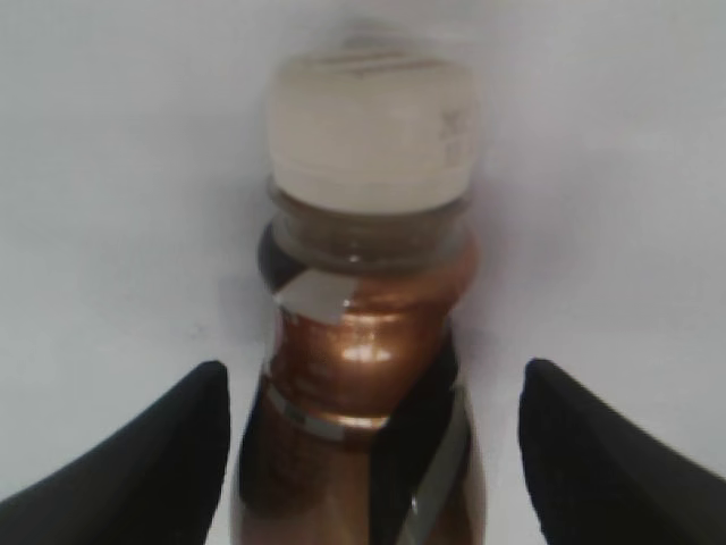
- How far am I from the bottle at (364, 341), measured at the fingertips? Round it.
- 4 cm
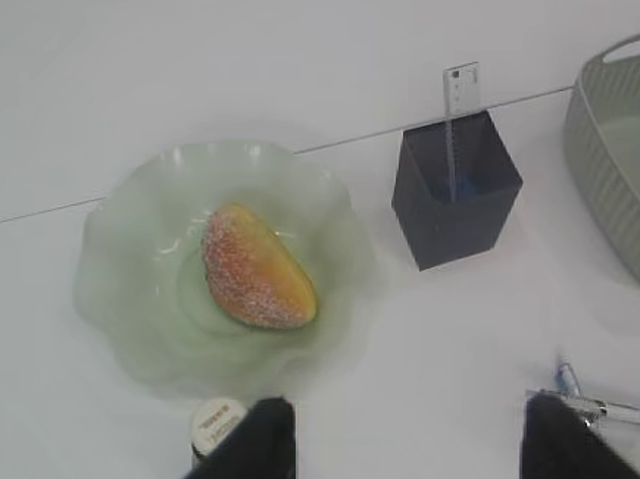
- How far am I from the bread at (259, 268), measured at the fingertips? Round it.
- 43 cm
